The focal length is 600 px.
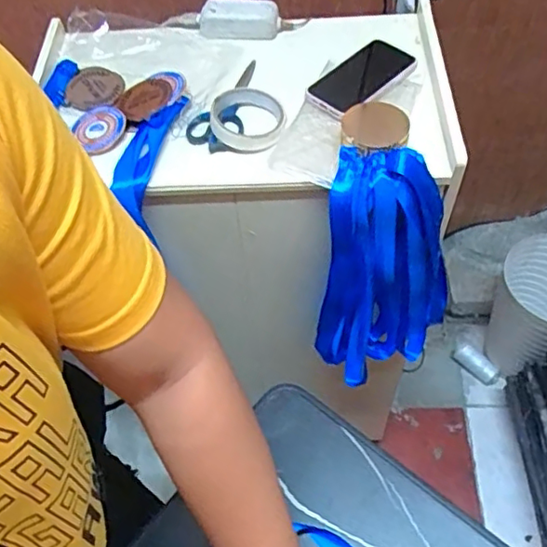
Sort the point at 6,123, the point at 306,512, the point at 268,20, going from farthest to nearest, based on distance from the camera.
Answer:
the point at 268,20, the point at 306,512, the point at 6,123

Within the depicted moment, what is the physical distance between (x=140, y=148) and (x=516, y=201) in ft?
3.464

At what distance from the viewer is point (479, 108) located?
127.3 cm

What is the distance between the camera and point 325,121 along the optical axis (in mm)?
707

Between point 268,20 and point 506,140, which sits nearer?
point 268,20

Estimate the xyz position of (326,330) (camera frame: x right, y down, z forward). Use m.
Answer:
(0.074, 0.079, 0.825)

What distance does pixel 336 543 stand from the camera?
0.565m

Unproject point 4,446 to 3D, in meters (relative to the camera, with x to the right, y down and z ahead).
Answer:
(-0.131, 0.084, 0.288)

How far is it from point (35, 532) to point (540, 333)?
1074 millimetres

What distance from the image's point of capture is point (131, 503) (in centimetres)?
70.4

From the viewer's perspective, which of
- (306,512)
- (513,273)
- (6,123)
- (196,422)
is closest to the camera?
(6,123)

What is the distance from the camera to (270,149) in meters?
0.679

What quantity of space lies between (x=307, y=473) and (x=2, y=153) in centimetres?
46.9

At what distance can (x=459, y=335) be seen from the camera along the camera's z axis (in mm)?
1484

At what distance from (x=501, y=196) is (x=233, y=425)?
1.225 m

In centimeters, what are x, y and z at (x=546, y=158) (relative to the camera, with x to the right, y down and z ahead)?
(61.5, -25.9, 135.0)

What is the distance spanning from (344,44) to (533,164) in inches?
29.41

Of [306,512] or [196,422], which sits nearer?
[196,422]

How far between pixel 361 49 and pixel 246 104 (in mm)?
205

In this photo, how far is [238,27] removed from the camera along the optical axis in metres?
0.806

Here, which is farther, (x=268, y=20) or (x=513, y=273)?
(x=513, y=273)

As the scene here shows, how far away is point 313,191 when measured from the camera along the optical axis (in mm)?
682

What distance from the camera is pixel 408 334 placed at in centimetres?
84.8
